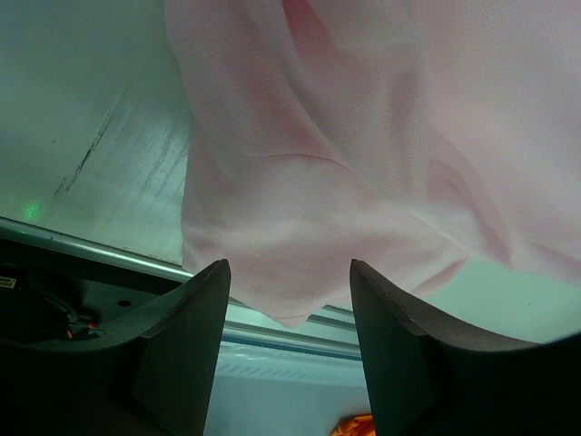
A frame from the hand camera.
Is the fabric located at (x=398, y=135) positioned less than 0.036 metres from the arm's fingertips? (Y/N)
N.
